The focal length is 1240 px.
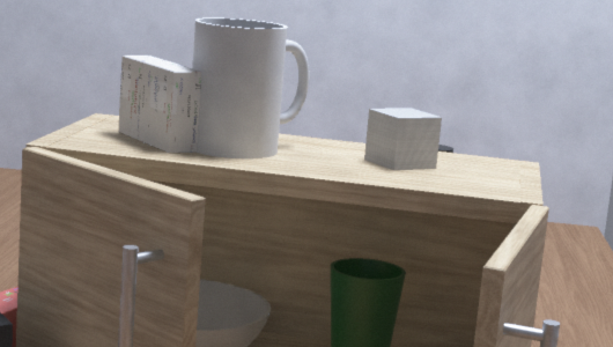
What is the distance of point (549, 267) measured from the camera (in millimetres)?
1612

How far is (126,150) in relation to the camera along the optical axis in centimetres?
104.5

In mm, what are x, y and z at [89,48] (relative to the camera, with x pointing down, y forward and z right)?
(-189, 1868, -327)

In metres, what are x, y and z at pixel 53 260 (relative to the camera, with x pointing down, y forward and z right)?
(0.071, 1.010, -0.206)

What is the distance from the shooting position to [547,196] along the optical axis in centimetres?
185.9

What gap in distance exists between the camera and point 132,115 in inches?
43.26

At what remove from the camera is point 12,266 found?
4.666 feet

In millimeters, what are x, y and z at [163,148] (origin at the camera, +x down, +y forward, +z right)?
(-21, 1056, -122)

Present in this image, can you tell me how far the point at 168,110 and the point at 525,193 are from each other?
0.305 meters

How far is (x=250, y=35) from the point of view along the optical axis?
1031 mm

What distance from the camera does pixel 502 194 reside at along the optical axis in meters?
0.998

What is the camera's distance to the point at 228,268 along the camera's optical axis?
121.6 centimetres

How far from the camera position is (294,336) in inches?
47.95

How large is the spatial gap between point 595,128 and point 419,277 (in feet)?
2.430
